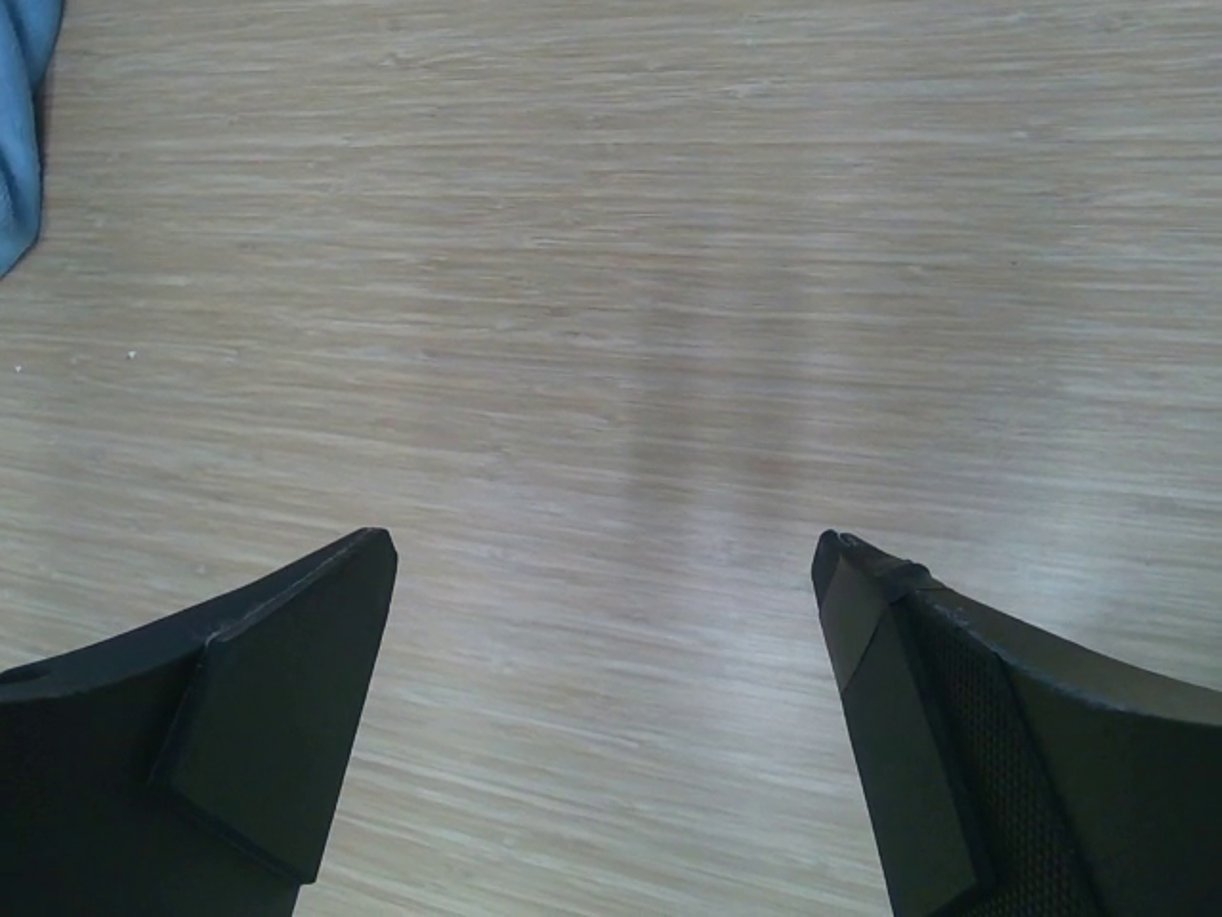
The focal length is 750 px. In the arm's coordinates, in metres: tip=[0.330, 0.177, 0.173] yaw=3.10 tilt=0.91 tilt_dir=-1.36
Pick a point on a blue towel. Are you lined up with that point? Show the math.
Blue towel: at (23, 201)
Where the gripper would land if lowered straight down: (726, 500)
Gap right in the image ~ -0.363 m
Gap up in the image ~ 0.147 m
Image right, in the arm's axes = (cos(yaw), sin(yaw)) = (cos(3.10), sin(3.10)) = (-0.999, 0.042)
Image up, in the arm's axes = (-sin(yaw), cos(yaw)) = (-0.042, -0.999)
Move = gap right * image right + gap up * image up = -0.363 * (-0.999, 0.042) + 0.147 * (-0.042, -0.999) = (0.356, -0.162) m
New position = tip + move = (0.330, 0.177) + (0.356, -0.162) = (0.686, 0.015) m
Distance to move = sqrt(0.356**2 + (-0.162)**2) = 0.391 m
Lined up (within 0.02 m)? 0.391 >= 0.02, so no
